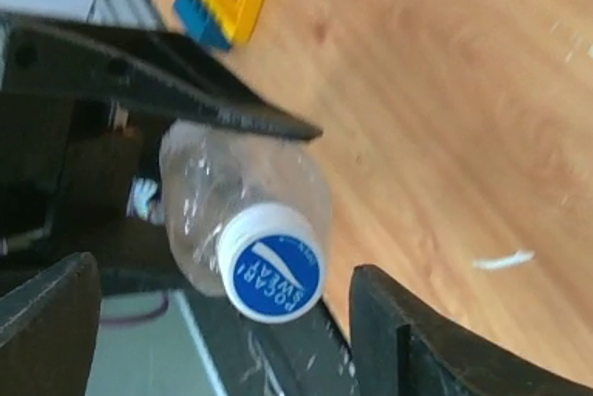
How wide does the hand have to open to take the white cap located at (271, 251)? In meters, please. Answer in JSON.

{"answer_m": 0.028}

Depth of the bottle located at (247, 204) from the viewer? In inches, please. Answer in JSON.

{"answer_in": 8.1}

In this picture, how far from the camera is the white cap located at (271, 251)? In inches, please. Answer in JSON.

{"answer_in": 7.2}

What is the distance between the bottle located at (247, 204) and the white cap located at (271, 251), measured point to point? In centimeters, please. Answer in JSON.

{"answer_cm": 2.8}

